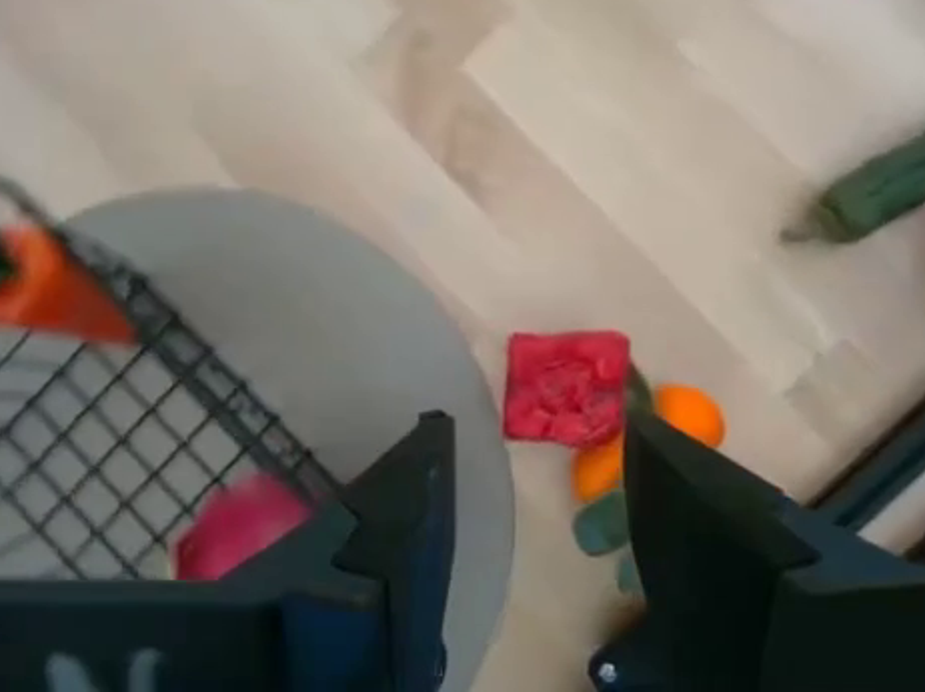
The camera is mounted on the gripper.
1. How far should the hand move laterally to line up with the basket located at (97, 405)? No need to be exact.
24 cm to the left
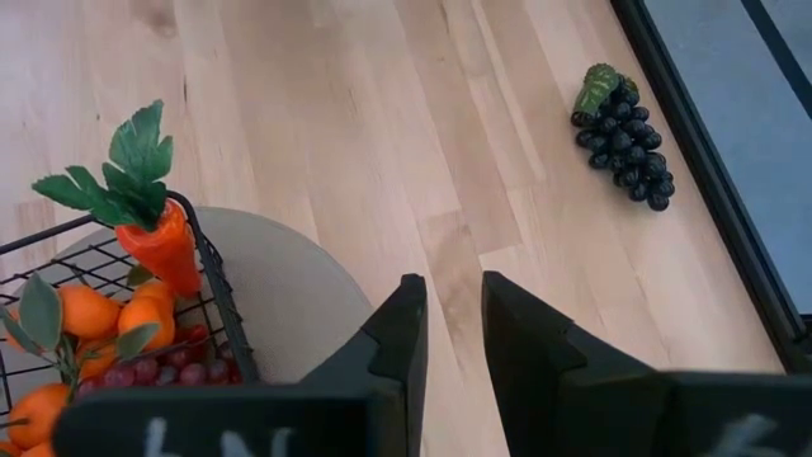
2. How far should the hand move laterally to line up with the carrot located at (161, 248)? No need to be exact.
16 cm to the left
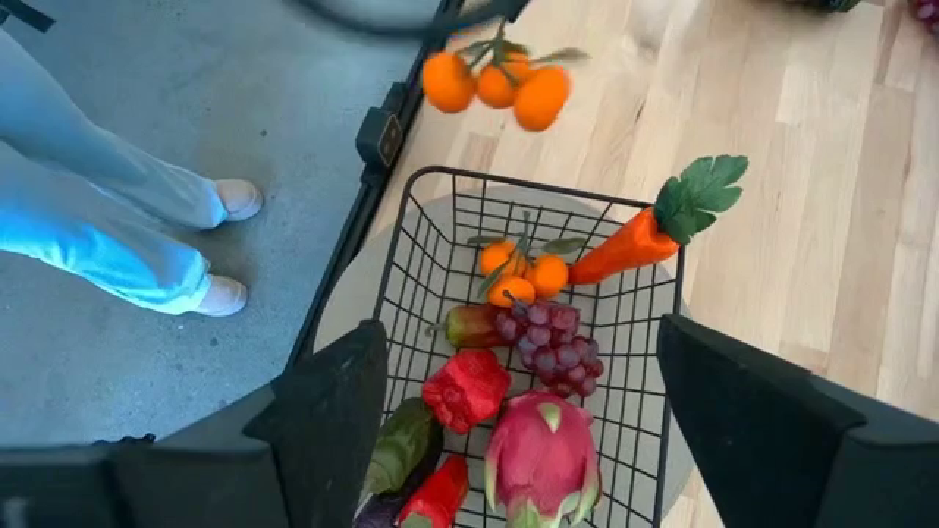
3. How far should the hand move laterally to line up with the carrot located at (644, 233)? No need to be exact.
12 cm to the right
